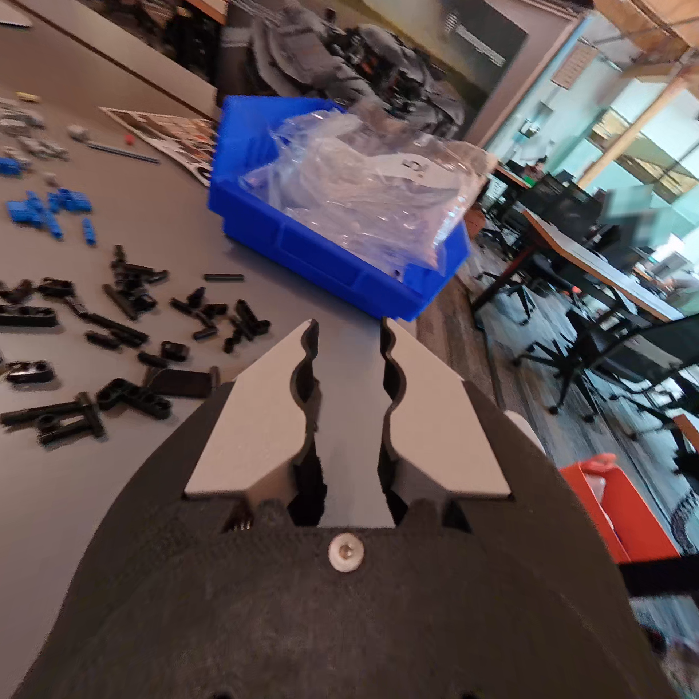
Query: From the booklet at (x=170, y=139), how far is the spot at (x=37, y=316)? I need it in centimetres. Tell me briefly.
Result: 30.5 cm or so.
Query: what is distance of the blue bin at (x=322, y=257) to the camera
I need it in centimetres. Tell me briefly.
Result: Estimated at 25.2 cm.
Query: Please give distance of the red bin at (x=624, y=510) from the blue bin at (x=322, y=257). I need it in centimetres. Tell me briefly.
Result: Somewhere around 168.1 cm.
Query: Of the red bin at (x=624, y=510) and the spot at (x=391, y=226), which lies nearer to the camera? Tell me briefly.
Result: The spot at (x=391, y=226) is nearer.
